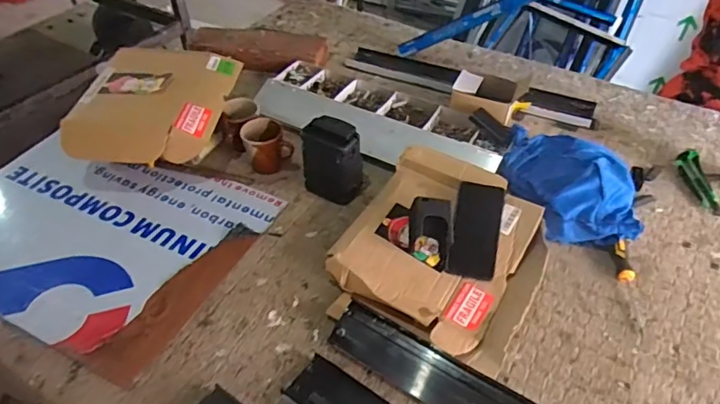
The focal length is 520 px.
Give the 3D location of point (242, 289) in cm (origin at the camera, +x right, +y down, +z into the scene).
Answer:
(-18.5, 13.8, 81.7)

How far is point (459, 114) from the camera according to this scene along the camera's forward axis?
1.105m

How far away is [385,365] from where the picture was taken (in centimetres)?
71.7

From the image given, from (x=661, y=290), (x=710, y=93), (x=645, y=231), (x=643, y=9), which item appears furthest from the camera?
(x=643, y=9)

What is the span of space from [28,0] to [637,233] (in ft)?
5.970

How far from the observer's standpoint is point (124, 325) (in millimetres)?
762

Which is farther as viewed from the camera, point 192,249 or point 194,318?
point 192,249

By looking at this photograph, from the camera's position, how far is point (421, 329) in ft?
2.426

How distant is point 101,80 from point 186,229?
39.5cm

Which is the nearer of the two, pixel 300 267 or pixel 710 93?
pixel 300 267

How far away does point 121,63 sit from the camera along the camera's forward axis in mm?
1072

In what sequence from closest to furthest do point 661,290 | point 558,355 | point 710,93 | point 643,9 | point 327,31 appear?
point 558,355 < point 661,290 < point 710,93 < point 327,31 < point 643,9

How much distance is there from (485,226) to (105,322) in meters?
0.598

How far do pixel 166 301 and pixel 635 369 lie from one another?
693 mm

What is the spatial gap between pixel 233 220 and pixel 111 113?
0.335 metres

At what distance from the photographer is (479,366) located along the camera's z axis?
2.304ft

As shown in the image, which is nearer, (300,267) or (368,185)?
(300,267)

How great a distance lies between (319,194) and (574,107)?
62.4 cm

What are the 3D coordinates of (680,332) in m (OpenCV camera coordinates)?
(0.471, 0.193, 0.764)

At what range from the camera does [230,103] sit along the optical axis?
1.037 meters

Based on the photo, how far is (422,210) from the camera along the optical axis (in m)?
0.812

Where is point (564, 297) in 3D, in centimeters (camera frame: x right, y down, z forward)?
(31.8, 14.9, 80.8)

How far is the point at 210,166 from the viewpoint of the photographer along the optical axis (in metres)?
1.038
